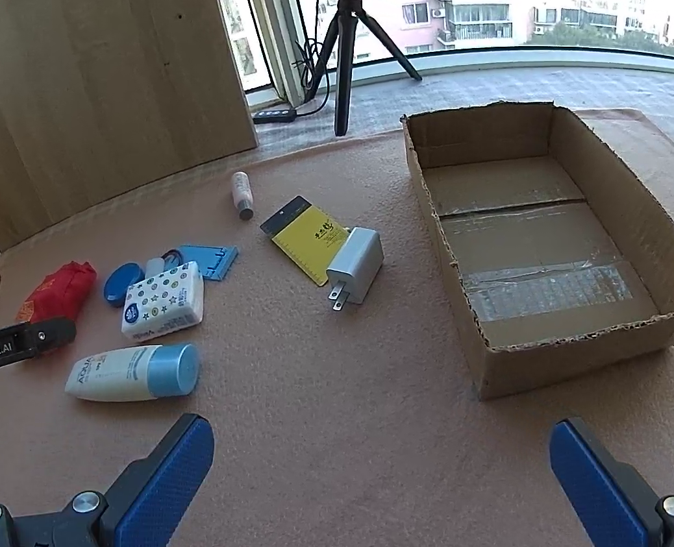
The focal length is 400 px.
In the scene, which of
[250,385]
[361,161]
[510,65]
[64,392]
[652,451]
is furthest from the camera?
[510,65]

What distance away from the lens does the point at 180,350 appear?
0.28m

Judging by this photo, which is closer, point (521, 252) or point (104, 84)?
point (521, 252)

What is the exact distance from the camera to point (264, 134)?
1.759 feet

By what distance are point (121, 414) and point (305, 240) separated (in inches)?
8.68

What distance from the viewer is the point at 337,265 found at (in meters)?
0.29

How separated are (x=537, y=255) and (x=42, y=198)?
0.70m

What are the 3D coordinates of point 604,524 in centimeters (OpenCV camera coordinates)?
(5.7, 5.5, 6.0)

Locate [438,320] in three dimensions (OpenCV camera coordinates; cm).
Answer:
(7.3, 3.4, 27.9)

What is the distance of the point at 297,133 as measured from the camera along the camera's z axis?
20.40 inches

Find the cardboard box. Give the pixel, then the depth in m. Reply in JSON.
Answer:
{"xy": [625, 346], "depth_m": 0.188}

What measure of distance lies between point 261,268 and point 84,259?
28.1cm

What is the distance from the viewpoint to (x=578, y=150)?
1.052ft

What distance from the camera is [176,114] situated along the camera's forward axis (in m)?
0.48

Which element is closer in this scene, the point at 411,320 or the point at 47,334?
the point at 47,334

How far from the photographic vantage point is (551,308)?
0.26 m

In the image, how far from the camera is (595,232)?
0.30m

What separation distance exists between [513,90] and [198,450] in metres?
0.60
